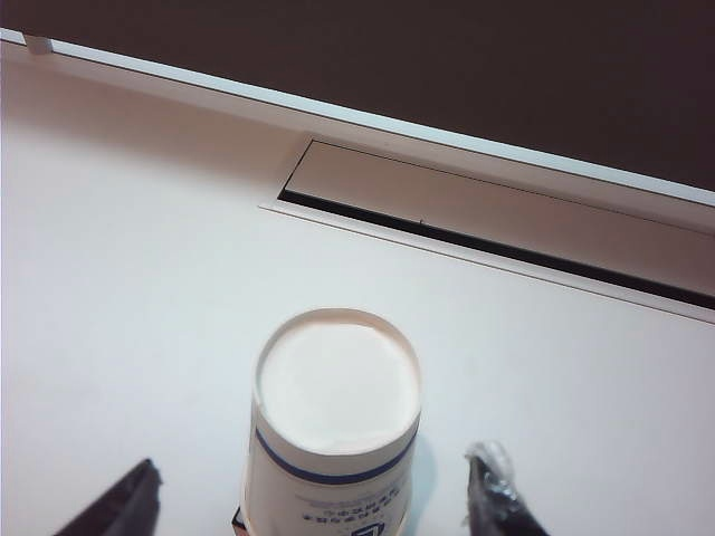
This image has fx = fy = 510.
[INFO] distance from camera to pixel (686,315) (cm): 38.9
[INFO] depth to pixel (398,364) (cm): 16.2
[INFO] est. distance pixel (631,19) to pixel (686,315) (cm): 22.6
[INFO] depth to pixel (551,214) (cm): 45.0
[INFO] pixel (631,19) vs pixel (358,369) closest: pixel (358,369)
[INFO] pixel (551,214)–pixel (398,364) distance (cm): 33.6
[INFO] pixel (201,477) depth estimate (cm): 27.5
